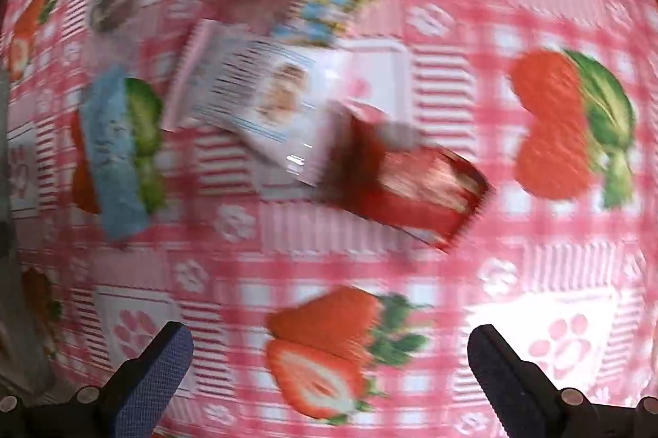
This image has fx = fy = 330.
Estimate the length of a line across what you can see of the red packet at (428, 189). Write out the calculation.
Actual span ~ 6.7 cm
Edge pixels: (341, 153), (476, 209)
Span in the image = sqrt((476 - 341)**2 + (209 - 153)**2) = 146 px
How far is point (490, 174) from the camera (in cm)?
14.5
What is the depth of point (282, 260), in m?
0.167
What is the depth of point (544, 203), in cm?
14.3
